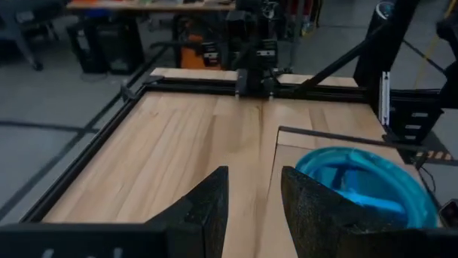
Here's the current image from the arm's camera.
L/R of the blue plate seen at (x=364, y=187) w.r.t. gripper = right
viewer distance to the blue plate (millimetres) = 316
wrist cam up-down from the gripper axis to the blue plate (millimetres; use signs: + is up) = -114
